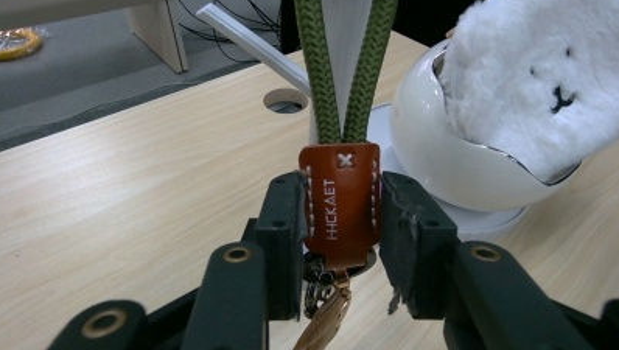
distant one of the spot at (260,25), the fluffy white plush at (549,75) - the spot at (260,25)
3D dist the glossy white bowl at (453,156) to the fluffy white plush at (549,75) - 0.078 m
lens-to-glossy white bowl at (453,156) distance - 0.206 m
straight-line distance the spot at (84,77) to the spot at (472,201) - 1.790 m
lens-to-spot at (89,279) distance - 0.220 m
